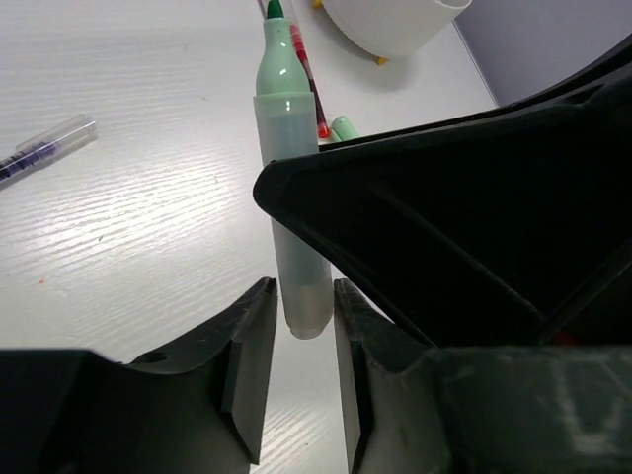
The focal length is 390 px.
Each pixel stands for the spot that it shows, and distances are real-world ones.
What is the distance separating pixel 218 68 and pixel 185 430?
30.2 centimetres

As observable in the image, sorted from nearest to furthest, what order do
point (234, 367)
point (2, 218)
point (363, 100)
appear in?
point (234, 367) → point (2, 218) → point (363, 100)

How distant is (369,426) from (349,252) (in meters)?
0.049

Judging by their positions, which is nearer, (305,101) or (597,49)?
(305,101)

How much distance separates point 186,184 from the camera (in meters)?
0.261

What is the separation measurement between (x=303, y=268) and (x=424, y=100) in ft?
1.281

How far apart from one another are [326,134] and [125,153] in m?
0.166

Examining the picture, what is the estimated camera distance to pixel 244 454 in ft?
0.299

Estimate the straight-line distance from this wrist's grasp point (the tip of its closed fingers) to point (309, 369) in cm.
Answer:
14.0

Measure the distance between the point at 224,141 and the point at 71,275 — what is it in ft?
0.450

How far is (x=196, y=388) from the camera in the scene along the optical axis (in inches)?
2.25

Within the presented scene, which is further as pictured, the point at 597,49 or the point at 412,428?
the point at 597,49

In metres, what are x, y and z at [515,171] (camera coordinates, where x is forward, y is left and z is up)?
(0.078, -0.040, 0.014)

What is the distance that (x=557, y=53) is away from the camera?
526 mm

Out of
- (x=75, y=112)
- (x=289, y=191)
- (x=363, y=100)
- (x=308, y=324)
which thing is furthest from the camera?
(x=363, y=100)

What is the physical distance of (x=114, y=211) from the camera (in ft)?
0.755

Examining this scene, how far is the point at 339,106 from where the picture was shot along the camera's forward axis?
1.204ft

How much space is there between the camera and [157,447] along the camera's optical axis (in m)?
0.052

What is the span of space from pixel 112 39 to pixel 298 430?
293 millimetres

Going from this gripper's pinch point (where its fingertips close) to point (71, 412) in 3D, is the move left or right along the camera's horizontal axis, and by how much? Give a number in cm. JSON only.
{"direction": "left", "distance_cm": 1.7}

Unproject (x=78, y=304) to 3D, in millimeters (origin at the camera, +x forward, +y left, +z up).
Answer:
(206, 129, -33)

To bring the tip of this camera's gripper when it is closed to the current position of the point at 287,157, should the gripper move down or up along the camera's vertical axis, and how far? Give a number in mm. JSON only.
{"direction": "up", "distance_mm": 40}

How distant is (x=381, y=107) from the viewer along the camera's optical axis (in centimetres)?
40.3

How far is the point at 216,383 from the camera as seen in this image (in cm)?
6.8

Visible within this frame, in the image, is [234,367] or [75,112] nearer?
[234,367]

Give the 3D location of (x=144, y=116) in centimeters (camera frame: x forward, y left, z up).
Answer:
(25.8, 11.7, 8.5)

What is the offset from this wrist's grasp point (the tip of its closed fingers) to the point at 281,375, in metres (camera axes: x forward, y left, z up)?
(0.108, 0.019, -0.073)
